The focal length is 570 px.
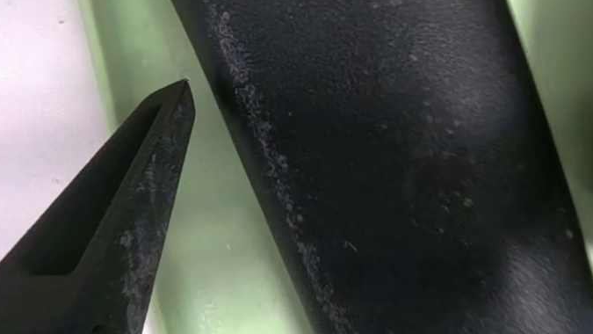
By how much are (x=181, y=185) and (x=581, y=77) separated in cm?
11.8

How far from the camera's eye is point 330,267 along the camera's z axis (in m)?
0.13

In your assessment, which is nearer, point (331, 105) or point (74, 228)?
point (74, 228)

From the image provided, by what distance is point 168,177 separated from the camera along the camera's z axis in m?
0.11

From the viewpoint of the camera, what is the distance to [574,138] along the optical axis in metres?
0.16

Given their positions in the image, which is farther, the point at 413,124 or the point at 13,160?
the point at 13,160

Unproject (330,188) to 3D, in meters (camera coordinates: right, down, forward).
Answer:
(0.008, 0.005, 0.127)

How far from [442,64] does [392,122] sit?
0.054ft

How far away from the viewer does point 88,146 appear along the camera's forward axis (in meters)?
0.16

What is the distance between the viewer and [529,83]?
0.12 m

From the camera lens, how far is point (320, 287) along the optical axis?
0.439 ft

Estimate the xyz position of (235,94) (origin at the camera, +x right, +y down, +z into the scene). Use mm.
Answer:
(-13, -16, 126)

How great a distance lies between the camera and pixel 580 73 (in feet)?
0.51

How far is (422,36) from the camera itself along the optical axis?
4.58 inches

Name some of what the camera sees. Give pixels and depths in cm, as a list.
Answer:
- black case (367, 108): 12.1 cm

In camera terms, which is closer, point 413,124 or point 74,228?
point 74,228

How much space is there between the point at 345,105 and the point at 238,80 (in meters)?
0.02

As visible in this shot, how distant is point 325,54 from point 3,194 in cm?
10.2
